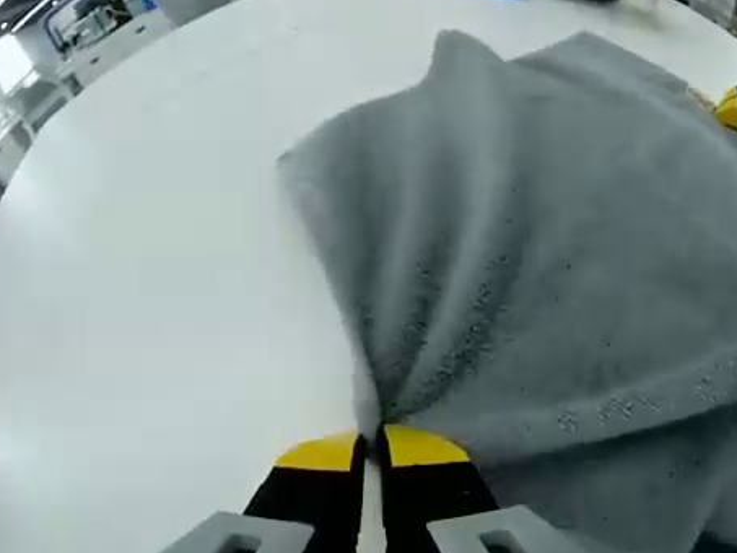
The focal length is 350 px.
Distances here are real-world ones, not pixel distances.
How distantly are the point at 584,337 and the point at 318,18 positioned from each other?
19.85 inches

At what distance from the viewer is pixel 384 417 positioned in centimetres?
12.3

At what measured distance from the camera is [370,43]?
0.302 m

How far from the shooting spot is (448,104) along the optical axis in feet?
0.643

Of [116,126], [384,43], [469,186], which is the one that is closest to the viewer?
[469,186]

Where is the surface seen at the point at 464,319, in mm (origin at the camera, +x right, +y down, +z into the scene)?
(39, 17, 135)

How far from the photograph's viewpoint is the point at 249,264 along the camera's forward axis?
0.561 ft

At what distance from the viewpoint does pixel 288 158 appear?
0.206 m

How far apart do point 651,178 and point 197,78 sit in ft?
1.548

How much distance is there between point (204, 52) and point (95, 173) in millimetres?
278

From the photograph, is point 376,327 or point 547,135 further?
point 547,135

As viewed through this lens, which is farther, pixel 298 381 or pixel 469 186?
pixel 469 186

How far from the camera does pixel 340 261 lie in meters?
0.161

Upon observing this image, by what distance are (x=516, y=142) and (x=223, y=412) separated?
199mm

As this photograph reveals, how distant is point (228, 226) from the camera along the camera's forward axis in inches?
7.40

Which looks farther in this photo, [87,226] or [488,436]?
[87,226]

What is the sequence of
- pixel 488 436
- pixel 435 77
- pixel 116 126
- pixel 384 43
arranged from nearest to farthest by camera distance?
pixel 488 436, pixel 435 77, pixel 384 43, pixel 116 126

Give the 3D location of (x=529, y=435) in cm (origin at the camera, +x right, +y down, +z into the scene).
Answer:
(6.0, 5.9, 10.9)

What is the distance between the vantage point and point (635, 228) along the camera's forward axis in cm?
13.5

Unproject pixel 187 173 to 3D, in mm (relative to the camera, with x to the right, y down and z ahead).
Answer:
(-136, -79, 228)

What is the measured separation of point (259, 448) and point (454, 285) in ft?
0.347

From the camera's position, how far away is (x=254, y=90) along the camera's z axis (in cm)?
28.3

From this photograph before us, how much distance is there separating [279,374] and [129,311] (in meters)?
0.113
